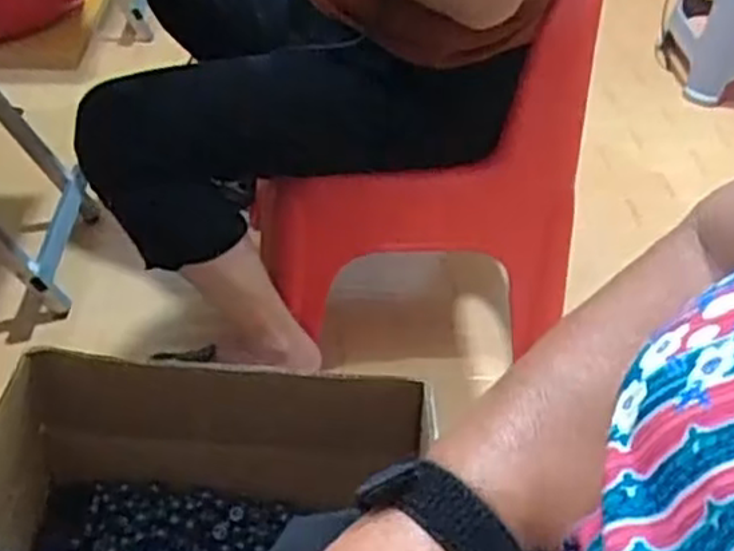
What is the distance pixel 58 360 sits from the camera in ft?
2.372

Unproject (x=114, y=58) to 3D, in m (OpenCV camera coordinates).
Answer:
(-0.536, -0.460, 1.760)

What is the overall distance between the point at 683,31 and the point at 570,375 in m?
1.946

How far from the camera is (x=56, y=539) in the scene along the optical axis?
0.778 m

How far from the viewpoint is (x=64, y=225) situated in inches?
50.35

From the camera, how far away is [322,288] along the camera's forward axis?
105.7 centimetres

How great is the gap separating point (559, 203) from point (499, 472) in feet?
2.755

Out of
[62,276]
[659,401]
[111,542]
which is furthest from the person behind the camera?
[62,276]

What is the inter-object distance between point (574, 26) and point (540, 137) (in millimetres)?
129

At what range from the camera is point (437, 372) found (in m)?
1.154

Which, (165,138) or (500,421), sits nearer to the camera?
(500,421)

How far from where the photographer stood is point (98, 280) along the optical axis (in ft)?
4.063

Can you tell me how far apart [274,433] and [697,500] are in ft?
2.133

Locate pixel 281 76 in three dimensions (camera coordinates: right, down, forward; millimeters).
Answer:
(-91, -211, 901)

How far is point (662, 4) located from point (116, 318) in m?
1.406

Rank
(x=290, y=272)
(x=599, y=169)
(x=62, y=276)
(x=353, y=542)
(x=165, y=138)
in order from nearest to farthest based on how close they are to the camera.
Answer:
1. (x=353, y=542)
2. (x=165, y=138)
3. (x=290, y=272)
4. (x=62, y=276)
5. (x=599, y=169)

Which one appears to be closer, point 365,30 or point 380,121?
point 365,30

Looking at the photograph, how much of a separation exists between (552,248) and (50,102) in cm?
101.6

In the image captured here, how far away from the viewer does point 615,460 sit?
0.706 feet

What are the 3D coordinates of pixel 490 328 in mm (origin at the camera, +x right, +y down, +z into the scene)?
(172, 73, 1255)

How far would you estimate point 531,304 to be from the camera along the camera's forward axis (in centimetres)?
116.0

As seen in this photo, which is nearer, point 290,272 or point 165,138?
point 165,138

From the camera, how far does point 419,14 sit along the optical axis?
2.606ft
